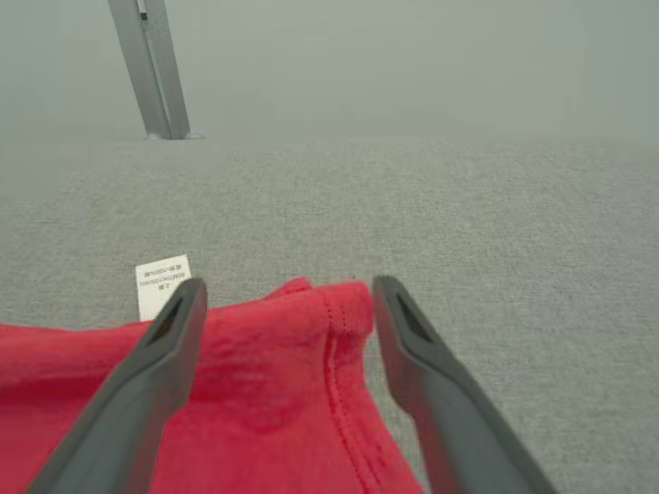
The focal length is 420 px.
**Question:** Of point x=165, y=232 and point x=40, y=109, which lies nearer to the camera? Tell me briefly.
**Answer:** Should be point x=165, y=232.

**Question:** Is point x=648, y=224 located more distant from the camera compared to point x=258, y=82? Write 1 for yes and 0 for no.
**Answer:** 0

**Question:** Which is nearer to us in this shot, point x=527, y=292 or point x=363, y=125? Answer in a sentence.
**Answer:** Point x=527, y=292 is the nearer one.

